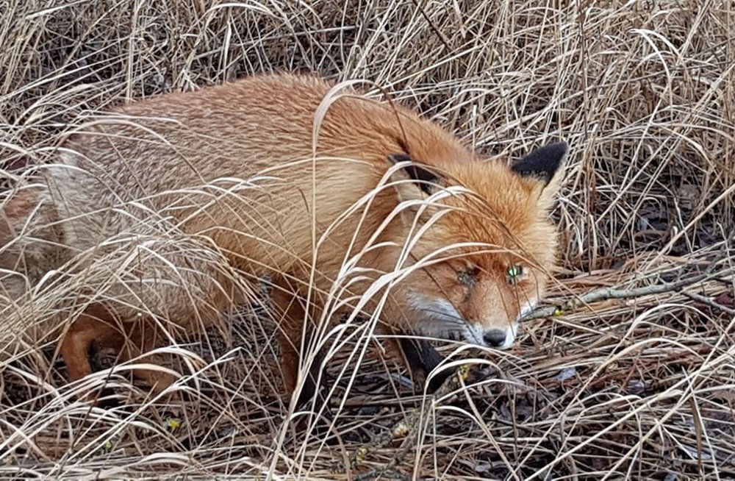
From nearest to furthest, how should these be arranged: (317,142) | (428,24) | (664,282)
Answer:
(317,142), (664,282), (428,24)

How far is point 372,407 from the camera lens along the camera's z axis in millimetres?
3830

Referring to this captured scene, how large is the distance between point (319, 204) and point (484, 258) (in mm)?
621

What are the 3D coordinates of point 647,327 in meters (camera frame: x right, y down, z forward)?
(1.07, 0.33, 3.90)

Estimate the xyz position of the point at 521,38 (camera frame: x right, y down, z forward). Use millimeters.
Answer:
(758, -993, 5035)

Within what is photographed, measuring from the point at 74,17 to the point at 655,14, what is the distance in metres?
2.98

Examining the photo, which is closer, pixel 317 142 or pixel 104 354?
pixel 317 142

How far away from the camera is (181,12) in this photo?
5.21m

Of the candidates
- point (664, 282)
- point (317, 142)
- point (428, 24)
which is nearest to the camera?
point (317, 142)

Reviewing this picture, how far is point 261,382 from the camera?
3896mm

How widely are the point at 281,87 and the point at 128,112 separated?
0.58 m

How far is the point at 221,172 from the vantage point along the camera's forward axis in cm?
357

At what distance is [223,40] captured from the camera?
5262 millimetres

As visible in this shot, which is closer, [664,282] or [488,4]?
[664,282]

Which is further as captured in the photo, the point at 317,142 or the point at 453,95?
the point at 453,95

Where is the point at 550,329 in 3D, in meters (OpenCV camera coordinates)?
(0.72, 0.35, 4.05)

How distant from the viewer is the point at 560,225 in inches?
174

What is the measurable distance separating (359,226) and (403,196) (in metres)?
0.29

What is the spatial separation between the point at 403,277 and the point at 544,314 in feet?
3.16

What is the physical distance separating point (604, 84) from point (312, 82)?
153cm

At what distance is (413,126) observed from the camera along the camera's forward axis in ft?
11.9

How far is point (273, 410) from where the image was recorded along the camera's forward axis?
3.80 m

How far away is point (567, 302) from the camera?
403cm
